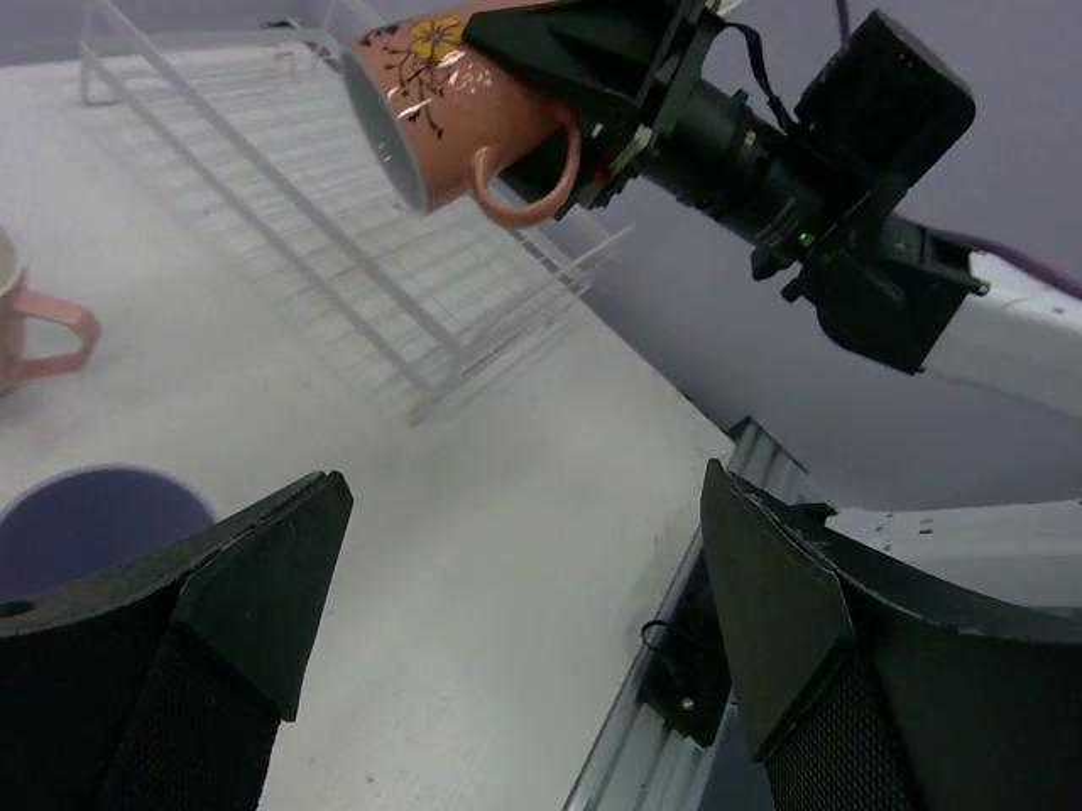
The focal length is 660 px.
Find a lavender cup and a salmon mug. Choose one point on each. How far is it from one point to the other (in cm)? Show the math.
Lavender cup: at (93, 516), depth ≈ 30.3 cm
Salmon mug: at (448, 108), depth ≈ 28.4 cm
Offset in the image plane ≈ 24.6 cm
Depth offset = 30.3 - 28.4 = 1.9 cm
Distance = sqrt(offset in the image plane^2 + depth offset^2) = sqrt(24.6^2 + 1.9^2) = 24.7 cm
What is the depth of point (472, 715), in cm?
43.7
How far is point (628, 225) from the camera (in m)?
0.740
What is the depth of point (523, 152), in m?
0.317
